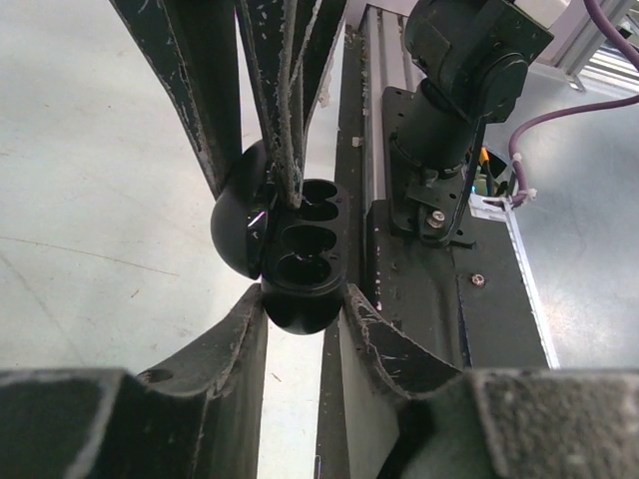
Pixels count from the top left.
Distance of pixel <480, 35> from the lens (cm)? Answer in JSON.
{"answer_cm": 26.8}
Let me know the depth of pixel <541, 444>. [cm] Answer in JSON.
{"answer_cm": 3.1}
How much further away from here is pixel <608, 182> than pixel <418, 244> (cm)? Answer in JSON.
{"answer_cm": 12.9}
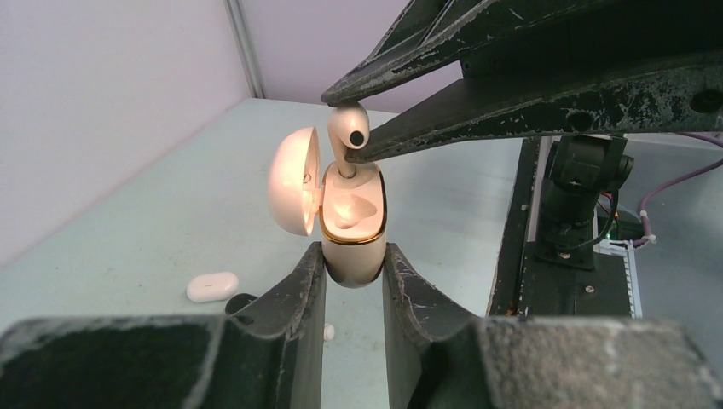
Distance of pixel <697, 326> from the lens (cm)? Answer in JSON.
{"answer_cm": 39.4}
Let me know the depth of pixel <109, 282>. [cm] Answer in JSON.
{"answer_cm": 52.4}
How much further away from here is pixel <357, 326> than pixel <506, 120> (cm)? Answer in JSON.
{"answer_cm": 31.4}
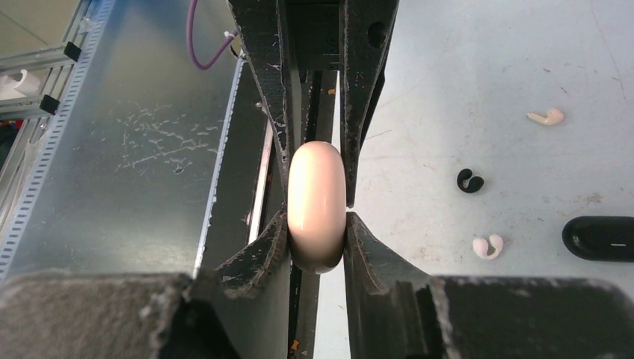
Distance of pixel <341, 271> from the lens (cm)? Answer in JSON.
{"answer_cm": 34.9}
Let me know the depth of pixel <110, 147>. [cm] Answer in JSON.
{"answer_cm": 51.8}
How much further away from here is pixel <161, 271> than pixel <296, 212> (cm)? Answer in JSON.
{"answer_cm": 29.0}
